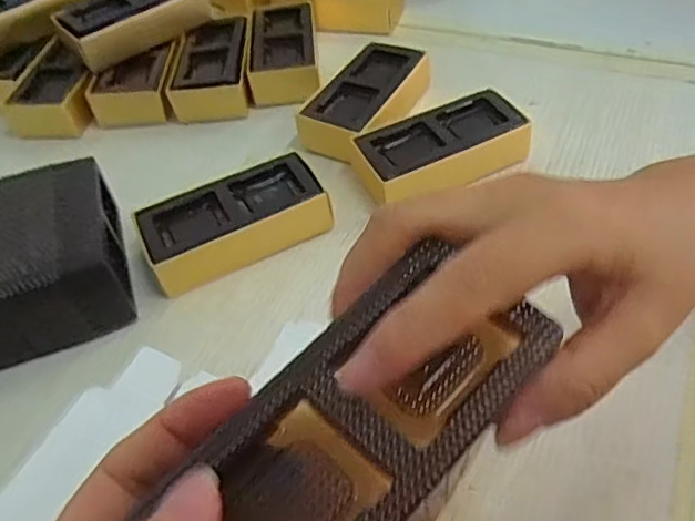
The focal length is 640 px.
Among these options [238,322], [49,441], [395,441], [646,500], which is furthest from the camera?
[238,322]

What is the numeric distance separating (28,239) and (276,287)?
0.140m

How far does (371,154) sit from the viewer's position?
1.410ft

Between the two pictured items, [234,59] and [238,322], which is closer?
[238,322]

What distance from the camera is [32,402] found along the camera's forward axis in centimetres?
35.8

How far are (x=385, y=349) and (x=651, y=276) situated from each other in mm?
79

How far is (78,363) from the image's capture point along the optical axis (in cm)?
37.3

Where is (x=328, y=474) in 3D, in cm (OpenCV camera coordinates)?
(-0.4, 5.2, 15.8)

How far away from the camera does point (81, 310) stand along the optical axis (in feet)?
1.225

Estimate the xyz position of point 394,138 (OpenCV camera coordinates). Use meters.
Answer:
(0.032, -0.084, 0.440)

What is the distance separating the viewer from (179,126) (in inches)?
20.82

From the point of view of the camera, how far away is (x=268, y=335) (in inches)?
15.10

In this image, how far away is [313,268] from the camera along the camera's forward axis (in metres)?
0.411

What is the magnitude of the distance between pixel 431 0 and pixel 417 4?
20 mm

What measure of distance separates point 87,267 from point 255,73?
227 mm

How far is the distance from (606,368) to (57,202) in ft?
1.076

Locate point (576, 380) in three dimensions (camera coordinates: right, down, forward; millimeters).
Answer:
(62, 33, 171)

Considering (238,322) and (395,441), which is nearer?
(395,441)

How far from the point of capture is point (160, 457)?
0.164m

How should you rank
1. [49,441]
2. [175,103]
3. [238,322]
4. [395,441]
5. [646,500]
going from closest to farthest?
[395,441], [646,500], [49,441], [238,322], [175,103]

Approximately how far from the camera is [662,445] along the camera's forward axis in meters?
0.299

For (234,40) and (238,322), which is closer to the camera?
(238,322)

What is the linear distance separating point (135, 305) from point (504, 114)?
0.888ft
